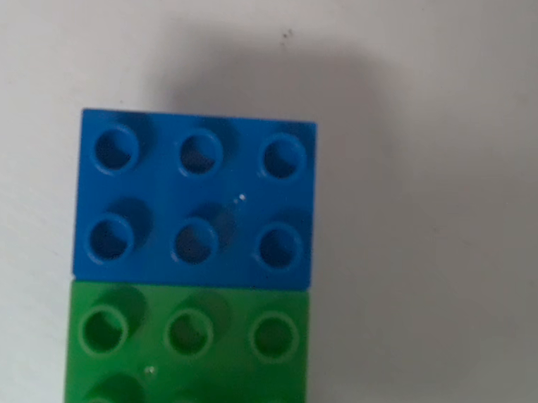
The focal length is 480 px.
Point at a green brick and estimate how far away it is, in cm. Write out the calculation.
Position in the image: (189, 361)
Edges: (67, 368), (306, 379)
Span in the image = √((306 − 67)² + (379 − 368)²) = 239 px
Physical span ≈ 4.3 cm
Depth = focal length × physical span ÷ span in the image = 480 × 4.3 ÷ 239 = 8.6 cm
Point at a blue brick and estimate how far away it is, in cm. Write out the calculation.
Position in the image: (193, 187)
Edges: (78, 194), (313, 208)
Span in the image = √((313 − 78)² + (208 − 194)²) = 235 px
Physical span ≈ 4.3 cm
Depth = focal length × physical span ÷ span in the image = 480 × 4.3 ÷ 235 = 8.8 cm
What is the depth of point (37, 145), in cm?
12.8
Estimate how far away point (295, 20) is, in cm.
13.4
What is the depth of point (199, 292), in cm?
8.3
